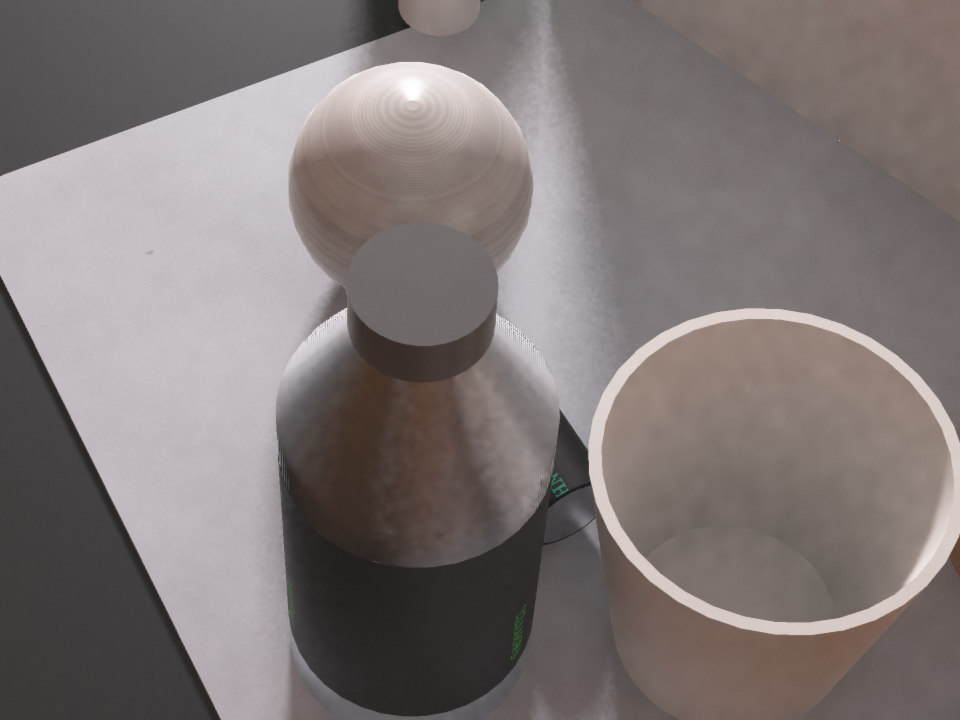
how far is it the ball at (408, 164) to the cup at (765, 508)
Roughly is fine. Use a full sentence.
The ball at (408, 164) and the cup at (765, 508) are 13 cm apart.
The ball at (408, 164) vs the bottle at (415, 485): is the first one farther from the camera? (yes/no)
yes
Identify whichever of the surface at (375, 315) and the surface at (359, 678) lies farther from the camera. Use a full sentence.
Between the surface at (359, 678) and the surface at (375, 315), the one that lies farther from the camera is the surface at (359, 678).
What's the z-distance of the cup at (765, 508) from the camera? Roughly is fine. Use a full sentence.
The distance between the camera and the cup at (765, 508) comes out to 57 cm.
Which of the surface at (310, 84) and the surface at (809, 593) is at the greater distance from the camera? Use a full sentence.
Of the surface at (310, 84) and the surface at (809, 593), the more remote from the camera is the surface at (310, 84).
